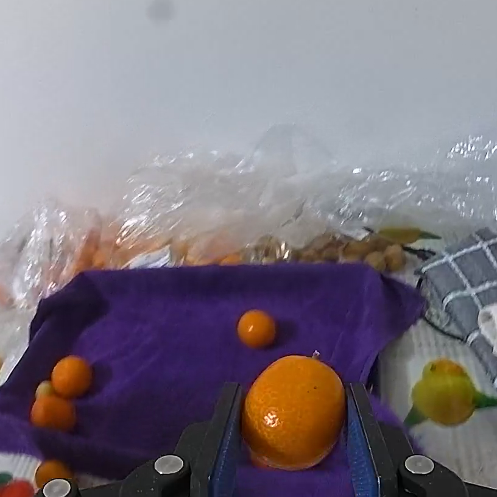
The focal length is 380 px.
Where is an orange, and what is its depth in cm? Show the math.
Position in the image: (294, 404)
Edges: (245, 402), (343, 422)
Size in the image = √((343 − 245)² + (422 − 402)²) = 100 px
Physical size ≈ 2.9 cm
Distance = focal length × physical size / size in the image = 380 × 2.9 / 100 = 11.0 cm
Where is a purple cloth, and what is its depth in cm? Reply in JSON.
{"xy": [156, 333], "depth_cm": 35.0}
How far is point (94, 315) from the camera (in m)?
0.38
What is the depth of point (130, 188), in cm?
40.7
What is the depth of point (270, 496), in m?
0.20
